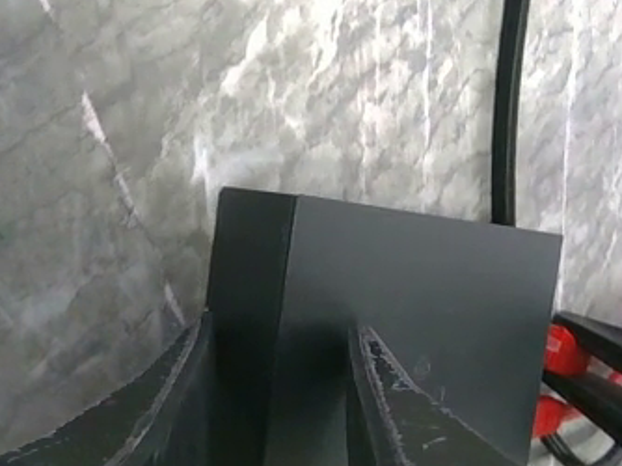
The camera is separated from the spot at column 88, row 79 by 13.3 cm.
The estimated depth of the spot at column 345, row 151 from the camera is 17.8 cm.
Measured point to point, the spot at column 330, row 334 and the spot at column 345, row 151 are 5.0 cm apart.
Relative to the spot at column 215, row 19, the spot at column 526, row 103 is further back by 7.7 cm.
The 3D distance between the spot at column 215, row 19 and the spot at column 88, row 79 comes to 3.1 cm.
